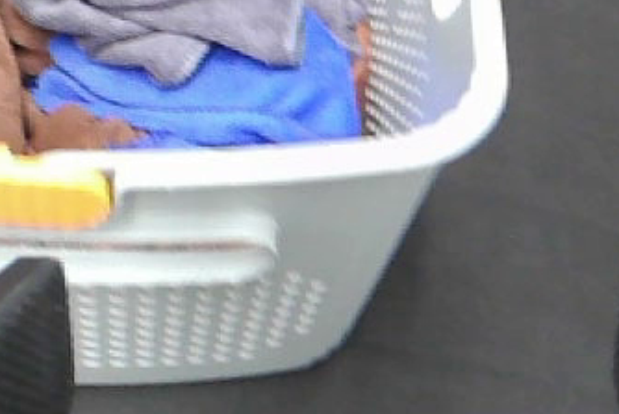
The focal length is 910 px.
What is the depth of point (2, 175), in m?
0.238
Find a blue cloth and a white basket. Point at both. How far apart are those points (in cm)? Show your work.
Blue cloth: pixel (241, 101), depth ~ 41.9 cm
White basket: pixel (232, 262), depth ~ 29.9 cm
Gap in the image plane ~ 5.1 cm
Depth gap = 41.9 - 29.9 = 12.0 cm
Distance = sqrt(gap in the image plane**2 + depth gap**2) = sqrt(5.1**2 + 12.0**2) = 13.0 cm
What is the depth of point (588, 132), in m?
0.538
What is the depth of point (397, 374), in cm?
42.3
